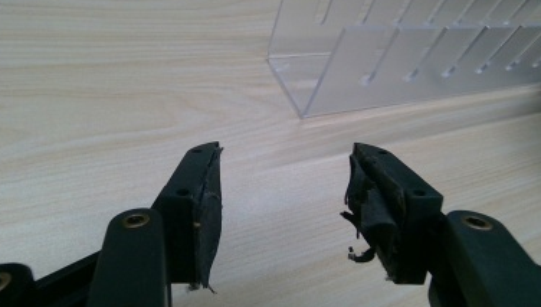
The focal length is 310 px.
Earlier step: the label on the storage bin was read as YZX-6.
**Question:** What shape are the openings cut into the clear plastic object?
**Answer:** Long, narrow slots

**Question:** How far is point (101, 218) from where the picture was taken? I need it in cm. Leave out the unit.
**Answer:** 14.1

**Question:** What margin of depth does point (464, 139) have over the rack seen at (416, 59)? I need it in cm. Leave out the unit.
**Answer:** 4.0

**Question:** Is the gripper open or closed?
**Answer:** The gripper is open.

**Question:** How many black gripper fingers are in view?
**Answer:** There are two black gripper fingers.

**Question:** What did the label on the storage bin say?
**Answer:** YZX-6

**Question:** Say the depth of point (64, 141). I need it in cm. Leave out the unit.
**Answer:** 16.0

